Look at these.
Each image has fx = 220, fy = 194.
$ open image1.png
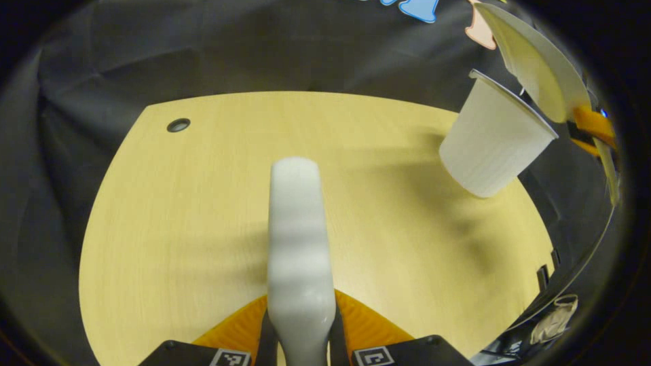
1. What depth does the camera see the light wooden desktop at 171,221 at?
246mm.
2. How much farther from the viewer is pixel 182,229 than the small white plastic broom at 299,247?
124mm.
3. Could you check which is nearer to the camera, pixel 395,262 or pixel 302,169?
Pixel 302,169.
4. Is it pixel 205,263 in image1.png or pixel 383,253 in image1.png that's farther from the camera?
Pixel 383,253 in image1.png.
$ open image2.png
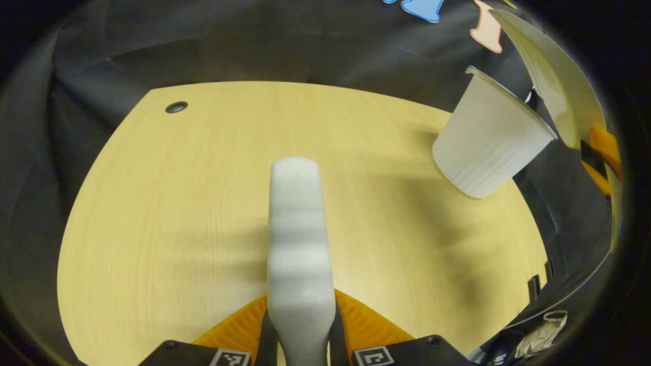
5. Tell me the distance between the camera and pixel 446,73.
626mm.
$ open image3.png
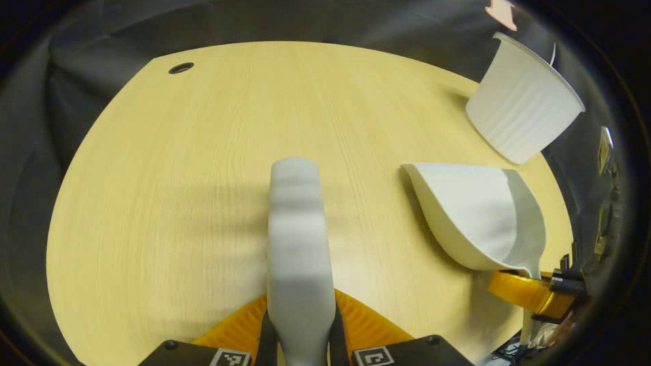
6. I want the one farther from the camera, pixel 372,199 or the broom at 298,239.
Pixel 372,199.
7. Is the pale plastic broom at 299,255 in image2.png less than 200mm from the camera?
Yep.
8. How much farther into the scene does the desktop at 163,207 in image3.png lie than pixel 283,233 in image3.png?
57mm.
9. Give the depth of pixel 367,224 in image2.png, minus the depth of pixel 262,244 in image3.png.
128mm.
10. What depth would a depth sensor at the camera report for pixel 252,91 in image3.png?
295mm.
